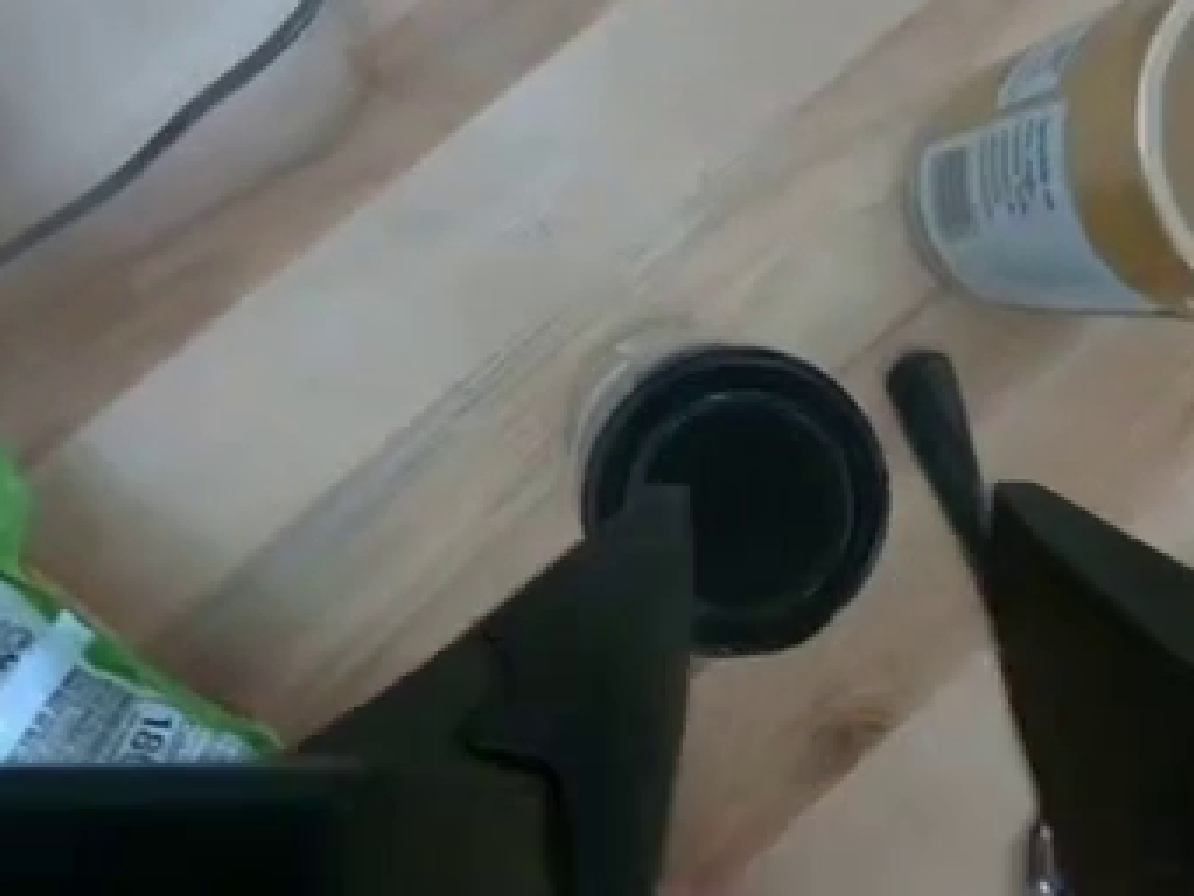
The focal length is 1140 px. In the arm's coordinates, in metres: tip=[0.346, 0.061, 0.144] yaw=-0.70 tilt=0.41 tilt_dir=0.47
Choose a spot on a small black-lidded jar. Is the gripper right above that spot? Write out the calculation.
Small black-lidded jar: at (740, 453)
Spot straight below the gripper: (766, 485)
Offset right in the picture ≈ -0.004 m
Offset up in the picture ≈ 0.005 m
Picture right, in the arm's axes = (cos(yaw), sin(yaw)) = (cos(-0.70), sin(-0.70)) = (0.765, -0.644)
Picture up, in the arm's axes = (-sin(yaw), cos(yaw)) = (0.644, 0.765)
Move = offset right × picture right + offset up × picture up = -0.004 × (0.765, -0.644) + 0.005 × (0.644, 0.765) = (0.000, 0.006) m
New position = tip + move = (0.346, 0.061) + (0.000, 0.006) = (0.346, 0.067) m
Distance to move = √(0.000² + 0.006²) = 0.006 m
Lined up (within 0.02 m)? 0.006 < 0.02, so yes
